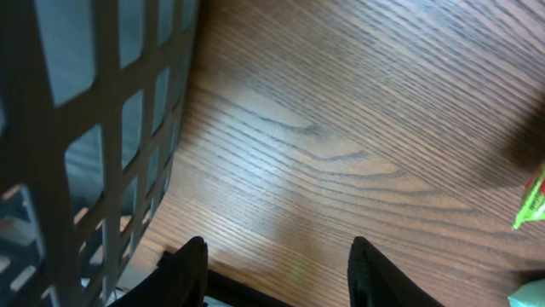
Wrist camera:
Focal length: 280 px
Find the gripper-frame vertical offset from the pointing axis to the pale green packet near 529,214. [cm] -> down: 2.8
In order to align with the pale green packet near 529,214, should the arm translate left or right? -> right
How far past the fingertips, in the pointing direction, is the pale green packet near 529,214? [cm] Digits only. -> 5.6
